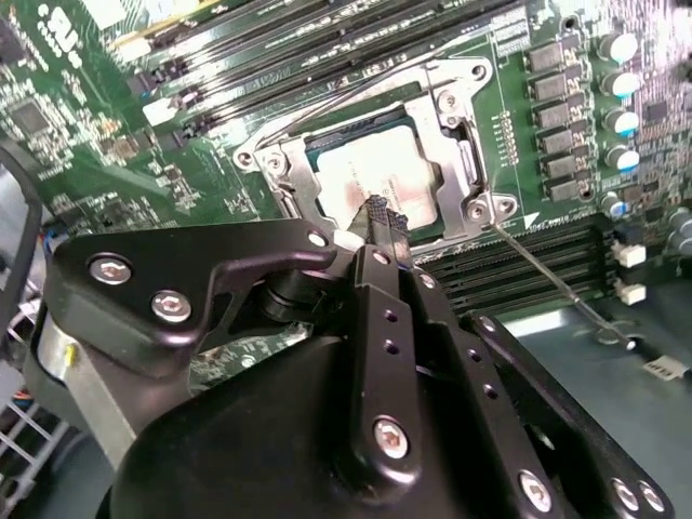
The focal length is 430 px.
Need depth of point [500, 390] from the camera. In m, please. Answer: It's 0.09 m away.
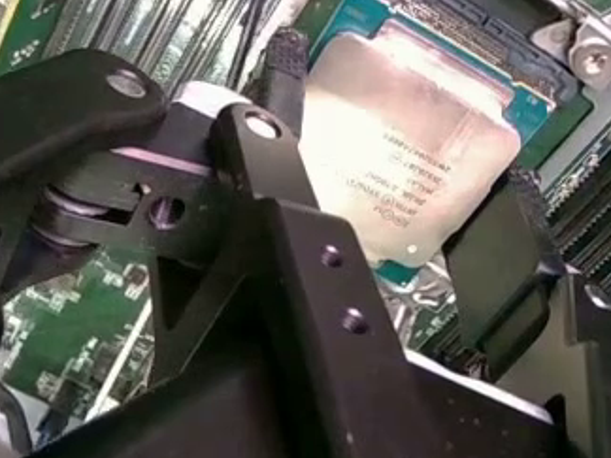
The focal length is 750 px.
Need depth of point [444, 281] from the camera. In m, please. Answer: It's 0.19 m away.
